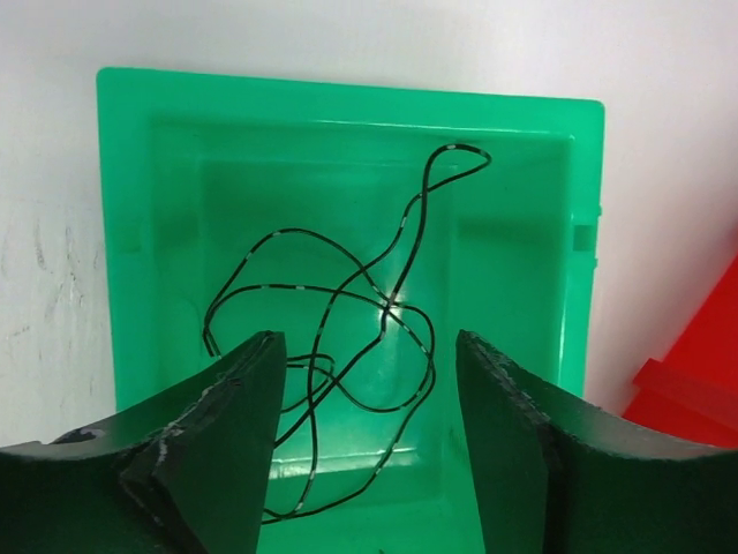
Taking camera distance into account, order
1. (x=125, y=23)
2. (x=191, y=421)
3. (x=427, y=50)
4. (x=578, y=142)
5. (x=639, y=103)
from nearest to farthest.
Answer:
(x=191, y=421), (x=578, y=142), (x=125, y=23), (x=427, y=50), (x=639, y=103)

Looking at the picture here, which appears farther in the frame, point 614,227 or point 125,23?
point 614,227

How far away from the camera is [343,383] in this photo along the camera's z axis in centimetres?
20.5

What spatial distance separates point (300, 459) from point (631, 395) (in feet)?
0.52

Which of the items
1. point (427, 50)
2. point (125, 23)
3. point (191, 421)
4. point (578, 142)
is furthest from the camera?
point (427, 50)

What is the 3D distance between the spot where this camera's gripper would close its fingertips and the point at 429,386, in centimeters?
7.2

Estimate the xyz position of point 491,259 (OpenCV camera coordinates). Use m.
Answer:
(0.046, -0.006, 0.186)

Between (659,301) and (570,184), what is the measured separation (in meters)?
0.13

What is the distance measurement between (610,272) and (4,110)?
250 millimetres

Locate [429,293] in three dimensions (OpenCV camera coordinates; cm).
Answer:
(2.5, 0.7, 20.6)

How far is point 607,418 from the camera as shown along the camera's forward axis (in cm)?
8.3

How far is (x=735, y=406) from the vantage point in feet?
0.60

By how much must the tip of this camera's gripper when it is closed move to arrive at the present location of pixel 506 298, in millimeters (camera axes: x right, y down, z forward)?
(49, -13, 26)

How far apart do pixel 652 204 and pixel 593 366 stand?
80 millimetres

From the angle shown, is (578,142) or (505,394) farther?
(578,142)

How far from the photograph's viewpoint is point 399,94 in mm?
125

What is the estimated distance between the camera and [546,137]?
13.5 centimetres

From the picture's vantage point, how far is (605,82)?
0.22 m

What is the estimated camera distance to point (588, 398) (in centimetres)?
23.3

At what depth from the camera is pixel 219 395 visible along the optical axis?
0.302 feet

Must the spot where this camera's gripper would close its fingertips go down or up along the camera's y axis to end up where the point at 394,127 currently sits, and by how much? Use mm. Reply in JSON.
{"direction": "up", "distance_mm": 59}

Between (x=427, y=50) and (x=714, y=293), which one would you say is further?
(x=714, y=293)

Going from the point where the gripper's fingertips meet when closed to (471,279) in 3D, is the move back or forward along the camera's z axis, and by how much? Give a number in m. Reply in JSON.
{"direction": "forward", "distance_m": 0.051}

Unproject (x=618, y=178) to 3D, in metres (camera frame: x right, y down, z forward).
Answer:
(0.114, -0.045, 0.224)

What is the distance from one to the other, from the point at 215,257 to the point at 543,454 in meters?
0.15

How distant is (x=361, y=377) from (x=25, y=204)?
13.8 cm

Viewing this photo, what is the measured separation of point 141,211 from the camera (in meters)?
0.12
